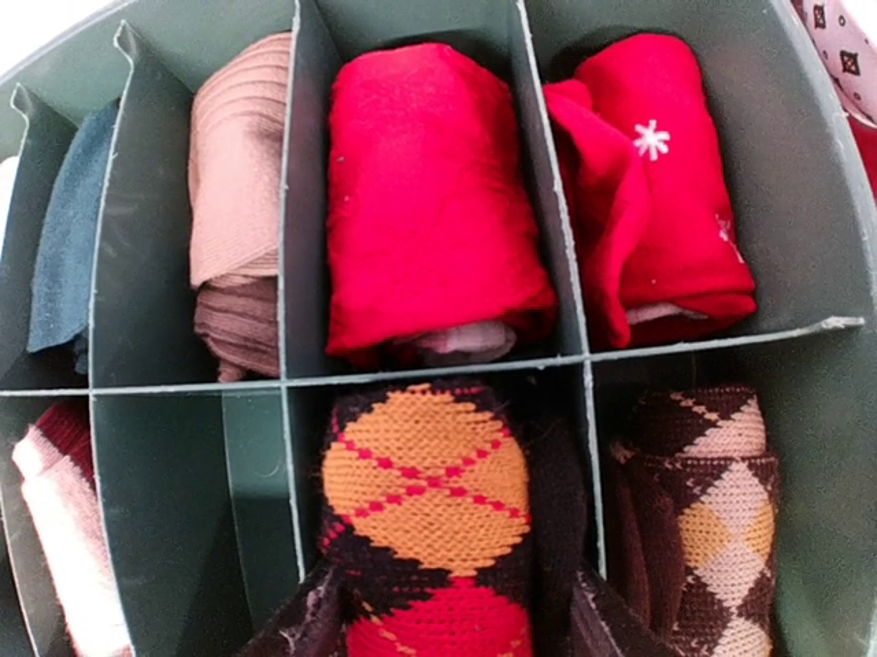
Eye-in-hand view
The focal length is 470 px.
The gripper tips — how far from the green plastic tray at [177, 520]? Give it in metres. about 0.091 meters
What's the image-vertical offset of the black sock at [557, 500] from the gripper's line in the wrist camera? Give it in metres. 0.024 meters up
The black sock at [557, 500]: left or right of the hand? right
